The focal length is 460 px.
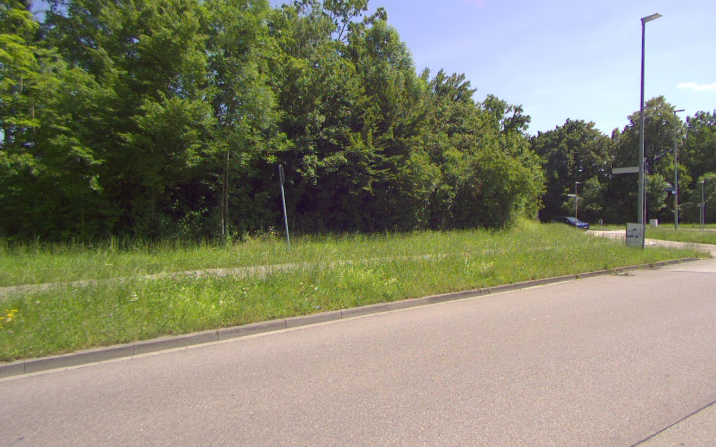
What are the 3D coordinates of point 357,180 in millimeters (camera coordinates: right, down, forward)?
(-21, -1862, 20529)

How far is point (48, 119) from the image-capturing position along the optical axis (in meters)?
14.0

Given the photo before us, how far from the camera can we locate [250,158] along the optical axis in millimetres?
19927

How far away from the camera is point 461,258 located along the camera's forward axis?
427 inches

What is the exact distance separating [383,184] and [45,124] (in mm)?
15999

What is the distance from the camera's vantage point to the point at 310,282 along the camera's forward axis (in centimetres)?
852

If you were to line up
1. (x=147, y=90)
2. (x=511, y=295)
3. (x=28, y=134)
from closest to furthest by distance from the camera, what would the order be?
(x=511, y=295) → (x=147, y=90) → (x=28, y=134)

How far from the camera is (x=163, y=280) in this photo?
7056 mm

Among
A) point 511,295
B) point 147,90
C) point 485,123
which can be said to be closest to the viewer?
point 511,295

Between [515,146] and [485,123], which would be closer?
[515,146]

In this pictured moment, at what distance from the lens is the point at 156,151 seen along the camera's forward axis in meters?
15.0

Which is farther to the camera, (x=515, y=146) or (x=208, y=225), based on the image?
(x=515, y=146)

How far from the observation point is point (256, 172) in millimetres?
21203

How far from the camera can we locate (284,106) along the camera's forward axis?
19600 millimetres

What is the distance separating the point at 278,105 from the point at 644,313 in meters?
15.9

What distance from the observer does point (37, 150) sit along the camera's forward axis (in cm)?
1701

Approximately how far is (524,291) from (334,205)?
43.0 ft

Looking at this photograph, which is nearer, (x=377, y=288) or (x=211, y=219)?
(x=377, y=288)

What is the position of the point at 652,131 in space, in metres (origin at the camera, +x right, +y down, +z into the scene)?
(44.63, -13.44, 68.81)

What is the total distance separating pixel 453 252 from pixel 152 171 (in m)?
9.96

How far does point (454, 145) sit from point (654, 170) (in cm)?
5243

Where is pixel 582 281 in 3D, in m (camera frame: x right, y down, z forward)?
(5.37, 1.33, 10.96)

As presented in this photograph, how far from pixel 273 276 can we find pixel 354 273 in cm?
153
